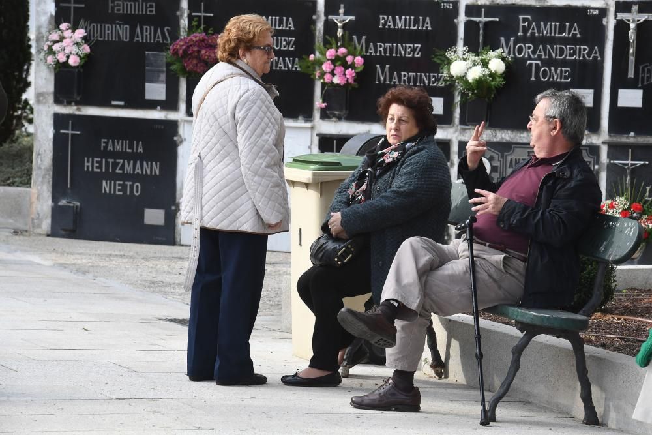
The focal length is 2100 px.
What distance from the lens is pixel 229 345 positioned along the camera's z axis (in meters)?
9.55

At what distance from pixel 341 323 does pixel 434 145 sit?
123 centimetres

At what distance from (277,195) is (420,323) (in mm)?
944

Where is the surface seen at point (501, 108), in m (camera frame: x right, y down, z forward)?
(1.69, -1.05, 20.20)

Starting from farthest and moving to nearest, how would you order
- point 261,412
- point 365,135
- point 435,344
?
point 365,135 > point 435,344 > point 261,412

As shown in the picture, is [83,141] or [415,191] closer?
[415,191]

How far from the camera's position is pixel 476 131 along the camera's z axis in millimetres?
9641

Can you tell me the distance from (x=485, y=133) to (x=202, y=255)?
10.9 meters

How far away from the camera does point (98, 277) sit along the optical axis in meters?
16.6

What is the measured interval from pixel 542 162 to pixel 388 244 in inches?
32.0

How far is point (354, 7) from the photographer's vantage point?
20.5 m

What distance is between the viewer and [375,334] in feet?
28.5

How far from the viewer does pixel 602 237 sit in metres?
8.95

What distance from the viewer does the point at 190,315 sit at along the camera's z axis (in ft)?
31.8

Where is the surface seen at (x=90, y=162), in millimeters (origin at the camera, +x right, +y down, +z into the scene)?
(-2396, -565, 21375)

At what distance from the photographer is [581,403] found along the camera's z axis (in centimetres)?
899

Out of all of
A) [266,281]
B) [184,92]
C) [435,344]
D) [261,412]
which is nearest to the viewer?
[261,412]

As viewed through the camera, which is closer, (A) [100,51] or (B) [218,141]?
(B) [218,141]

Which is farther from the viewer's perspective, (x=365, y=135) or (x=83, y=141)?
(x=83, y=141)

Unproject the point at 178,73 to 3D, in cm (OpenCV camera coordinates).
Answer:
(-145, -142, 2062)

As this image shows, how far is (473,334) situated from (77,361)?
6.34 feet

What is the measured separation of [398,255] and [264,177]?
75 centimetres

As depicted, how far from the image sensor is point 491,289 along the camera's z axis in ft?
29.6
